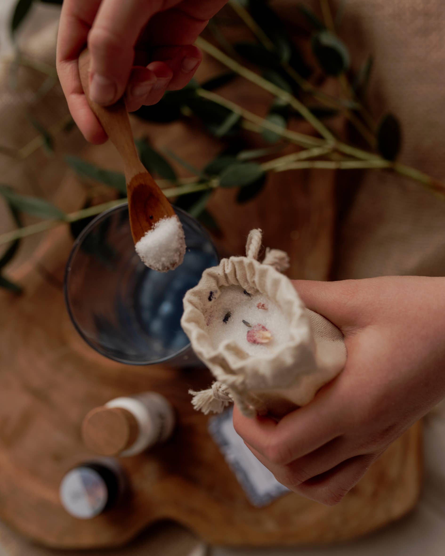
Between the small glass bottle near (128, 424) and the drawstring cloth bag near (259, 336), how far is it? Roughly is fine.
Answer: 0.16 metres
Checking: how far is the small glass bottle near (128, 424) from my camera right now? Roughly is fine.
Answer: 0.35 metres
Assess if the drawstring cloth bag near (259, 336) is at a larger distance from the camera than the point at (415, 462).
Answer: no
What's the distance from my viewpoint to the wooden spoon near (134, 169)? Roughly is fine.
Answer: 0.25 metres
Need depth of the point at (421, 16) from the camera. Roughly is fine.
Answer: 0.37 metres
